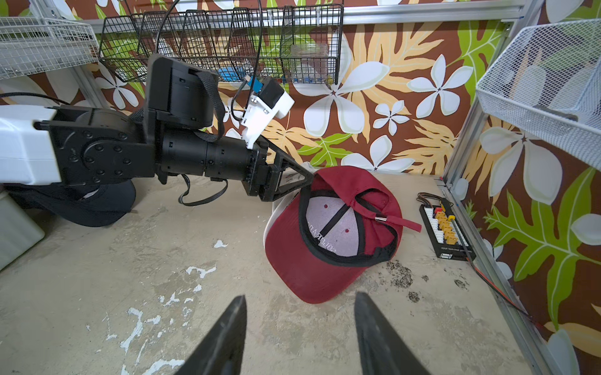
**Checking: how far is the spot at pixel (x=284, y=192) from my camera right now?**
31.3 centimeters

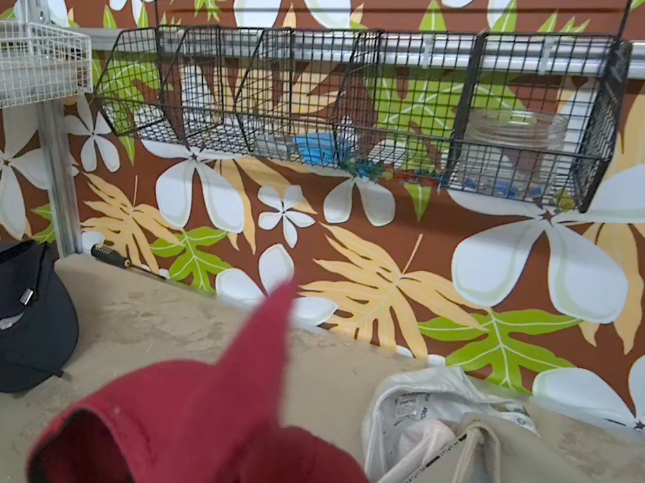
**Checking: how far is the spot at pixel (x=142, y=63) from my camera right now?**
71.1 centimeters

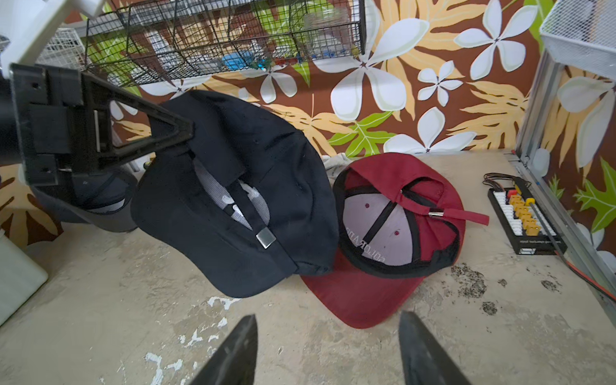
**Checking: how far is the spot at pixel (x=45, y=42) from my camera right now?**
17.9 centimeters

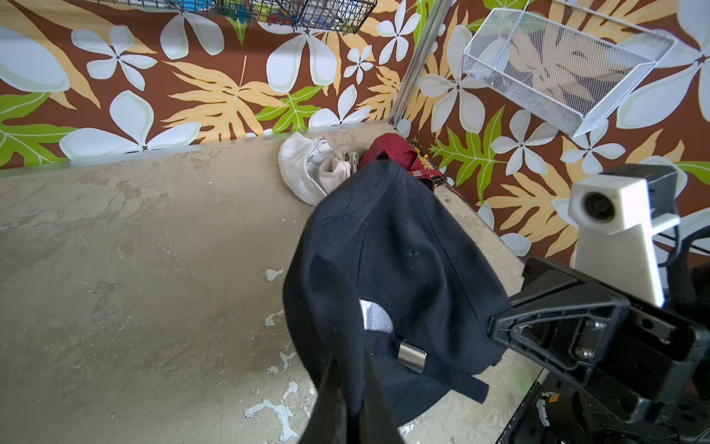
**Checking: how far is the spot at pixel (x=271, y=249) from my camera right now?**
45.2 centimeters

